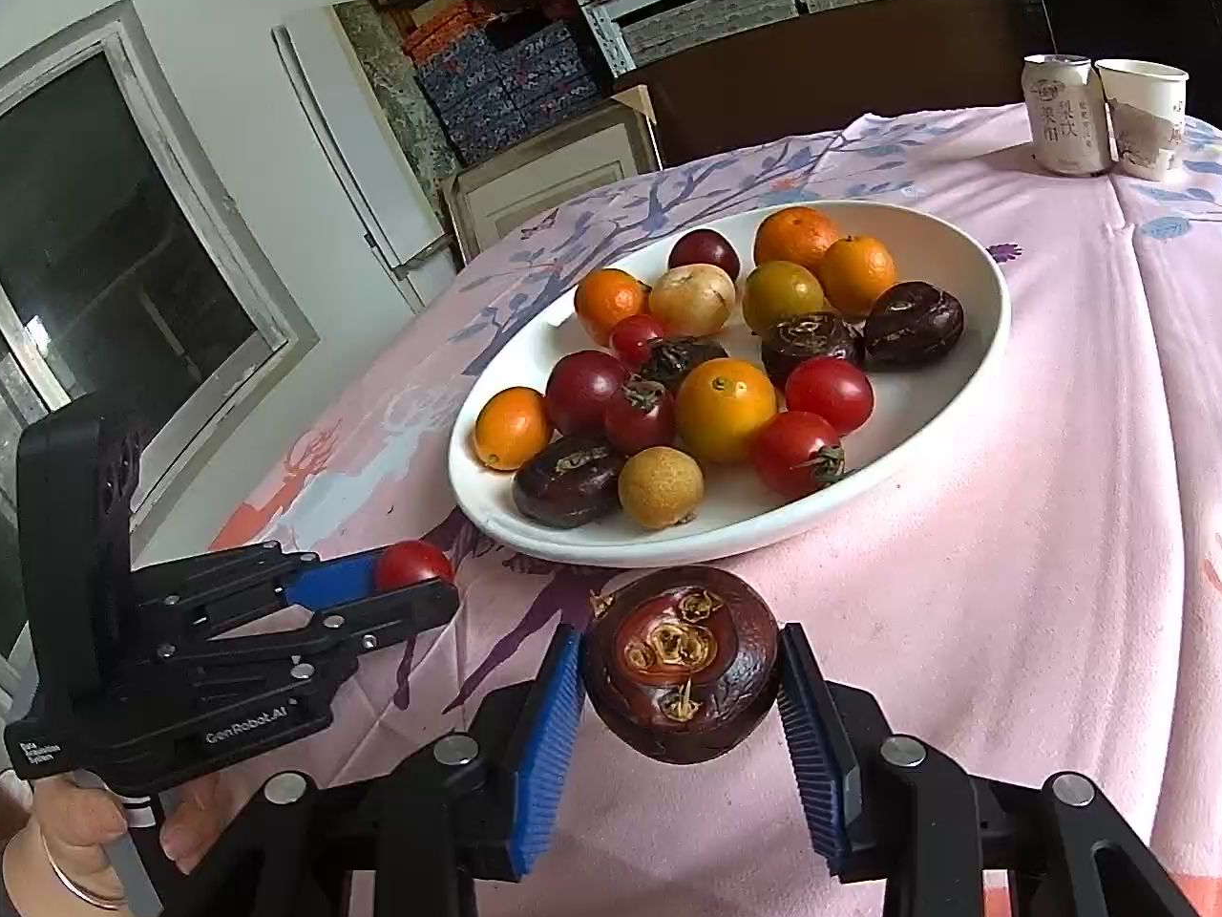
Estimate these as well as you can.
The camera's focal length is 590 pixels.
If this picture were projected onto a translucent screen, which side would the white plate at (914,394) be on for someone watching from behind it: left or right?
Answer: Left
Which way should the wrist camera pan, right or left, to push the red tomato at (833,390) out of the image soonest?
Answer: Left
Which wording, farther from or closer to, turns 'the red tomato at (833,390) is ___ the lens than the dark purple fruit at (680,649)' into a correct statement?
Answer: Farther from
